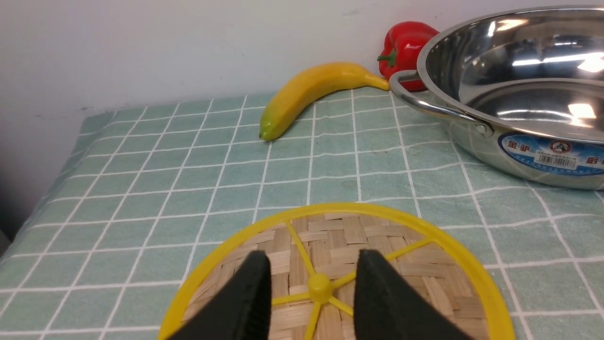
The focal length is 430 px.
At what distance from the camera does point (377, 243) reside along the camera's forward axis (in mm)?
305

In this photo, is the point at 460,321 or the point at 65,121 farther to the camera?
the point at 65,121

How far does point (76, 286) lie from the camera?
357 mm

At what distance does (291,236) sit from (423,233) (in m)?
0.10

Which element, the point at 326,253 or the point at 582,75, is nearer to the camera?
the point at 326,253

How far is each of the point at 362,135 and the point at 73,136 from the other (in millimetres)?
481

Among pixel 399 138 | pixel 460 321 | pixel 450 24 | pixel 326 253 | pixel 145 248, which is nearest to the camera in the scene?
pixel 460 321

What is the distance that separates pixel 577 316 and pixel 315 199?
21.5cm

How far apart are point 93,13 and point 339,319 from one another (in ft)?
1.67

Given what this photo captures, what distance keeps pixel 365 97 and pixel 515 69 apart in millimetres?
168

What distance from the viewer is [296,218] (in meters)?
0.35

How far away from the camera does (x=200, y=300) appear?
301 mm

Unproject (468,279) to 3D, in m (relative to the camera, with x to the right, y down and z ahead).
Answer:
(0.104, 0.066, 0.272)

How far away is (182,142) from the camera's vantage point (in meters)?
0.53

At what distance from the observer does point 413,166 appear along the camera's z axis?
1.323 feet

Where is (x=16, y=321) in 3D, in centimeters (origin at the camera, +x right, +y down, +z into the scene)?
(-22.6, 11.5, 33.5)

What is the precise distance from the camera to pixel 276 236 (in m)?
0.33

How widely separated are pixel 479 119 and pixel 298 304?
0.20 metres

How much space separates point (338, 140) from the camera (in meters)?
0.47

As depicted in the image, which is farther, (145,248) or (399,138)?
(399,138)

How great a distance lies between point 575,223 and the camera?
1.025 ft

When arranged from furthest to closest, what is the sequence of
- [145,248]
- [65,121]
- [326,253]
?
[65,121]
[145,248]
[326,253]

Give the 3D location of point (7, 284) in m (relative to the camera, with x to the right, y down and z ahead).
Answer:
(-0.260, 0.096, 0.373)
